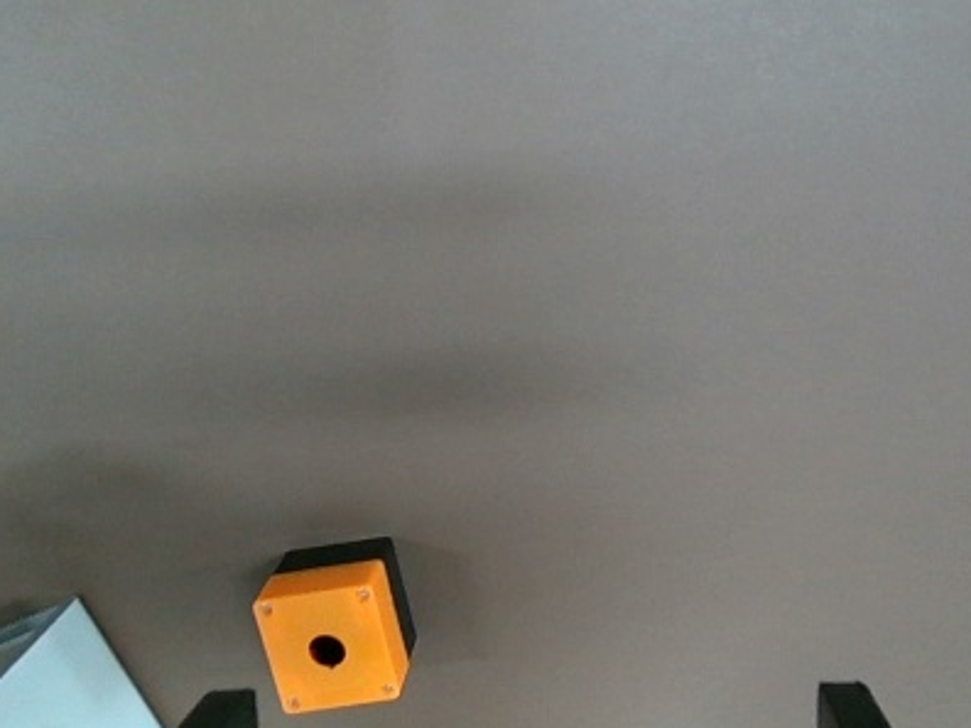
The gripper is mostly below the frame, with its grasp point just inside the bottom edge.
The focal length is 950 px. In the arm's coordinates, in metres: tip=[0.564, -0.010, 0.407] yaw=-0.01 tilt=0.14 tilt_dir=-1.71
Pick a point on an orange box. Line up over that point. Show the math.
Orange box: pixel (332, 609)
Going straight down, the gripper lands at: (588, 276)
Error right in the image ≈ -0.149 m
Error up in the image ≈ -0.183 m
Image right, in the arm's axes = (cos(yaw), sin(yaw)) = (cos(-0.01), sin(-0.01)) = (1.000, -0.010)
Image up, in the arm's axes = (-sin(yaw), cos(yaw)) = (0.010, 1.000)
Move = error right · image right + error up · image up = -0.149 · (1.000, -0.010) + (-0.183) · (0.010, 1.000) = (-0.151, -0.182) m
New position = tip + move = (0.564, -0.010) + (-0.151, -0.182) = (0.413, -0.192) m
Length of the move = √((-0.151)² + (-0.182)²) = 0.236 m
Lined up to begin with (within 0.02 m)? 0.236 ≥ 0.02, so no
